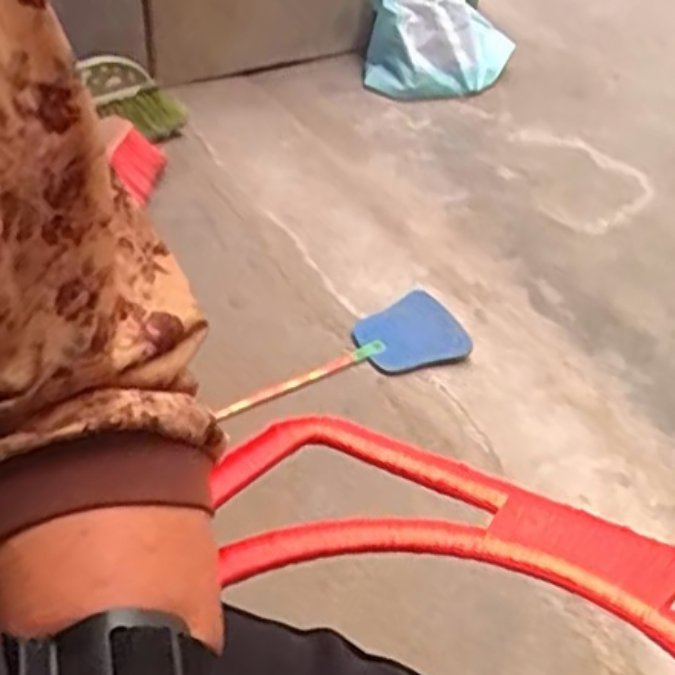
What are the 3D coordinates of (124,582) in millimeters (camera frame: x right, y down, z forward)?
(-65, 75, 273)

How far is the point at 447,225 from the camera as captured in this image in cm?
148.8

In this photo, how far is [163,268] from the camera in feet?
1.149

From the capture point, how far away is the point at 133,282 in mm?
338

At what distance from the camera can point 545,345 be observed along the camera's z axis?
4.075 ft

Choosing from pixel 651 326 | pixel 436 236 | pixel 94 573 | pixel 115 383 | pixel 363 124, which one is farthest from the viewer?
pixel 363 124

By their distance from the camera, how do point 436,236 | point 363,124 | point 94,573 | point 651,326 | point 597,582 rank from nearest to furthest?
point 94,573 → point 597,582 → point 651,326 → point 436,236 → point 363,124

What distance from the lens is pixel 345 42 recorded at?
1826 millimetres

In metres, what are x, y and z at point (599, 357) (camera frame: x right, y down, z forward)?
(0.378, 0.029, 1.246)

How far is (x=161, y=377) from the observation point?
1.066 ft

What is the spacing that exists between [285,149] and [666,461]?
2.916ft

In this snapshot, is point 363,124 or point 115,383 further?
point 363,124

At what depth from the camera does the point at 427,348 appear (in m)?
1.187

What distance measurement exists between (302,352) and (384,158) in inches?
22.38

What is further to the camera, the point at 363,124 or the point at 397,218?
the point at 363,124

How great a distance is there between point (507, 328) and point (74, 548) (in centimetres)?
103.3

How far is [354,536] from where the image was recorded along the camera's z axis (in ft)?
1.246

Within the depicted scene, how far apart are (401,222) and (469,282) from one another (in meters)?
0.187

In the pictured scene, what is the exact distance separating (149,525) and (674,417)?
999 mm

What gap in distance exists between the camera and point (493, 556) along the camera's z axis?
376 mm

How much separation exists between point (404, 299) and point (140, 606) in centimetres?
100.3

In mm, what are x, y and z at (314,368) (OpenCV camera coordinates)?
(-30, 41, 1166)

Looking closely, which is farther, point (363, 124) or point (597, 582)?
point (363, 124)
